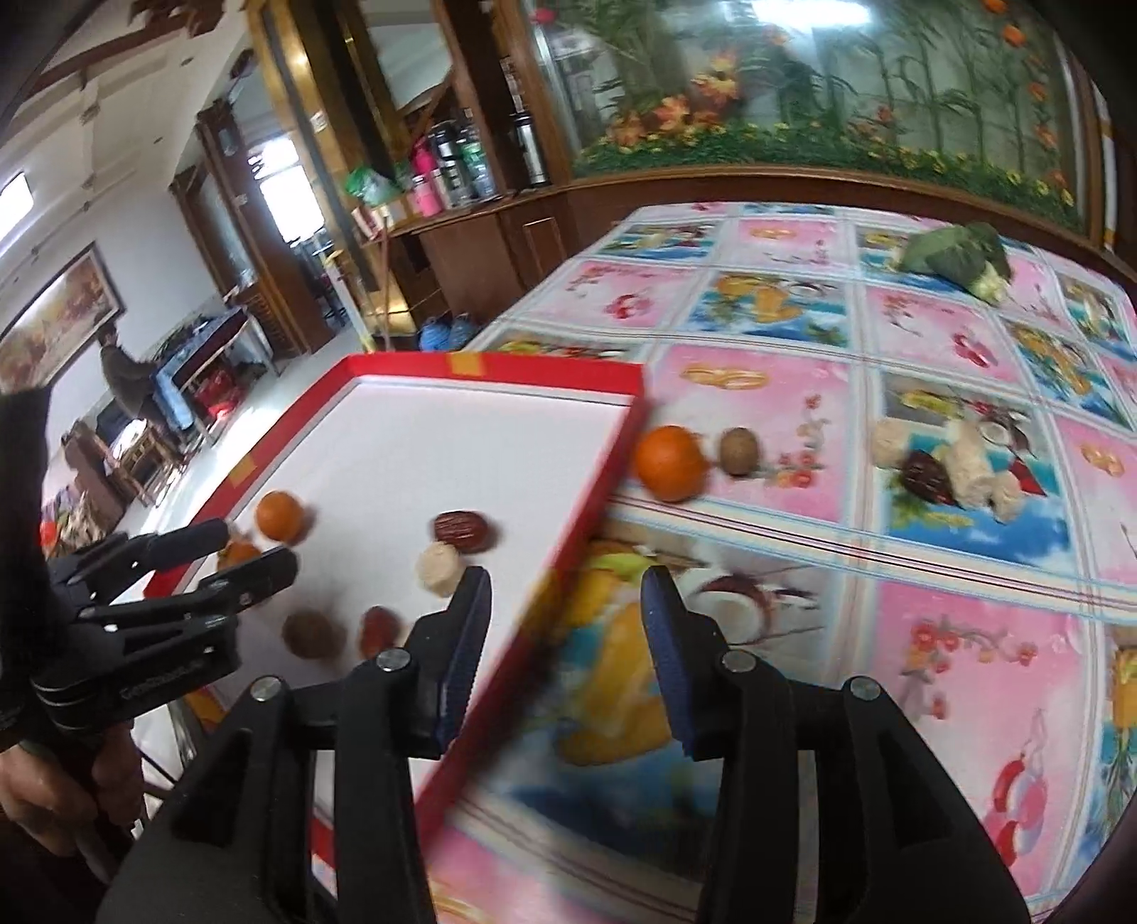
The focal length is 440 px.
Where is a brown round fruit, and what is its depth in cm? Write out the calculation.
Pixel: (740, 453)
Edge pixels: (739, 427), (739, 477)
Apparent size = 477 − 427 = 50 px
Real size ≈ 2.2 cm
Distance = focal length × real size / apparent size = 440 × 2.2 / 50 = 19.4 cm
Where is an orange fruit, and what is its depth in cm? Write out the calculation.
Pixel: (669, 463)
Edge pixels: (653, 429), (685, 499)
Apparent size = √((685 − 653)² + (499 − 429)²) = 77 px
Real size ≈ 3.3 cm
Distance = focal length × real size / apparent size = 440 × 3.3 / 77 = 18.9 cm
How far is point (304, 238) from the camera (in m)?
2.89
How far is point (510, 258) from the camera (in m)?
1.35
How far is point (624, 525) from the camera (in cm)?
19.1
